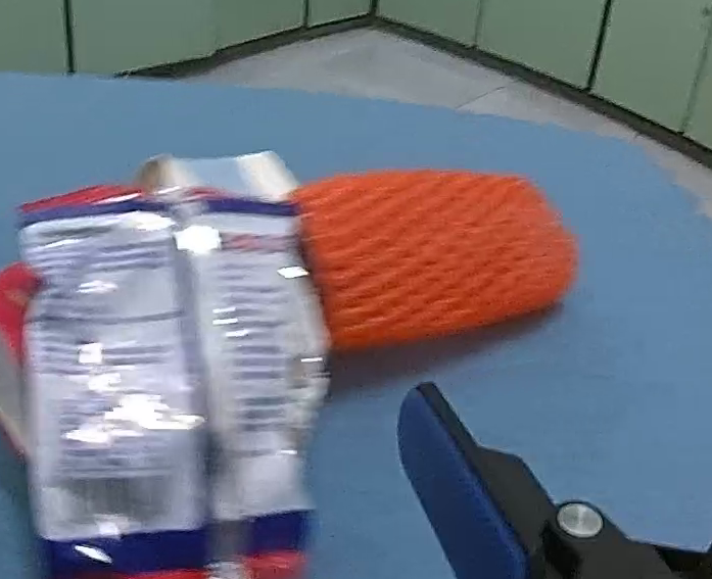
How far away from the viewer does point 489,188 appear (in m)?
0.26

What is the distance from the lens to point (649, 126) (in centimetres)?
192.6

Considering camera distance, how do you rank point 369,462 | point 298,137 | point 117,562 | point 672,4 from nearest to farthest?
point 117,562, point 369,462, point 298,137, point 672,4

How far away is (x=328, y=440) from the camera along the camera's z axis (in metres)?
0.20

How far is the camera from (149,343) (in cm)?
16.0

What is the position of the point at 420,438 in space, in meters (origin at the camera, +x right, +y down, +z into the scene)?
(0.012, 0.027, 0.112)

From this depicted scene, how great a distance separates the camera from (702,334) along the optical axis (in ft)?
0.91

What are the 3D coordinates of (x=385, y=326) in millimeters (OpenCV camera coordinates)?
(10, 13, 218)

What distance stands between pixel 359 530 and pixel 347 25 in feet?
7.79

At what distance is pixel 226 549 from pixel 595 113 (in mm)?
2147

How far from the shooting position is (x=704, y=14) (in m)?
1.63

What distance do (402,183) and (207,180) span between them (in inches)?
2.96

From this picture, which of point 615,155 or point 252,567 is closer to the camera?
point 252,567

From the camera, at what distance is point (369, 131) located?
0.39m

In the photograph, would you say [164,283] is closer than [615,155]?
Yes

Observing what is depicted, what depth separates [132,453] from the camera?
0.14 metres

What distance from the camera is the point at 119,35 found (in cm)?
149.3

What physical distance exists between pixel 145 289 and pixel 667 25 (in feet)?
6.82

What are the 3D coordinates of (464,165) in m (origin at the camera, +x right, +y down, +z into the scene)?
(0.067, -0.072, 0.372)

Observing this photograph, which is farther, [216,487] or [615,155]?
[615,155]

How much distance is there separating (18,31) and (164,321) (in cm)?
145.6

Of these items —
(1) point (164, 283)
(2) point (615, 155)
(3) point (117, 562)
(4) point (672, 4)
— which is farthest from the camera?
(4) point (672, 4)

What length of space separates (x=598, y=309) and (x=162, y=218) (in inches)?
8.02
